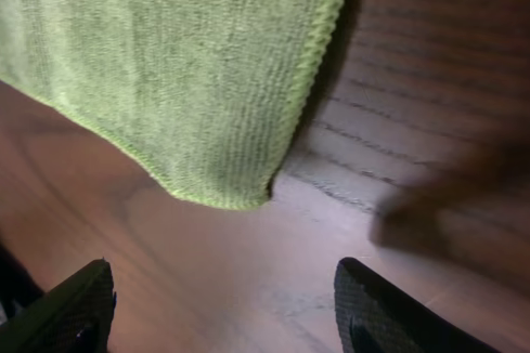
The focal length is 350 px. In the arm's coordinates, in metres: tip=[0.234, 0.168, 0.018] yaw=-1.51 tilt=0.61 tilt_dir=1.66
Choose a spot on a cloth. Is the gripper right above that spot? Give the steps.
Cloth: pixel (169, 50)
Spot straight below the gripper: (277, 223)
Offset right in the image ≈ -0.045 m
Offset up in the image ≈ 0.053 m
Image right, in the arm's axes = (cos(yaw), sin(yaw)) = (cos(-1.51), sin(-1.51)) = (0.061, -0.998)
Image up, in the arm's axes = (-sin(yaw), cos(yaw)) = (0.998, 0.061)
Move = offset right × image right + offset up × image up = -0.045 × (0.061, -0.998) + 0.053 × (0.998, 0.061) = (0.050, 0.048) m
Target = tip + move = (0.234, 0.168) + (0.050, 0.048) = (0.284, 0.216) m
Length of the move = √(0.050² + 0.048²) = 0.069 m
Lined up (within 0.02 m)? 0.069 ≥ 0.02, so no
